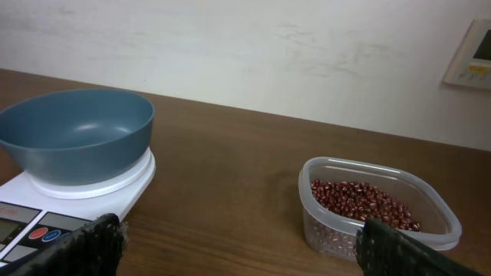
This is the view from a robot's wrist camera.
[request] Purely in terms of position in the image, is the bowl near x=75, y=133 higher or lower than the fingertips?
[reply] higher
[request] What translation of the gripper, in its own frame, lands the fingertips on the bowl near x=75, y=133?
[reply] left: 25.0 cm; down: 7.4 cm; forward: 26.2 cm
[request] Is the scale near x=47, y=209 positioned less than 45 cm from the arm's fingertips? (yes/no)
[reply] yes
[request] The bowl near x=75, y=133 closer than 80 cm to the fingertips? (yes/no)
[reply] yes
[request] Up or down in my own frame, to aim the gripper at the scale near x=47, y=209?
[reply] down
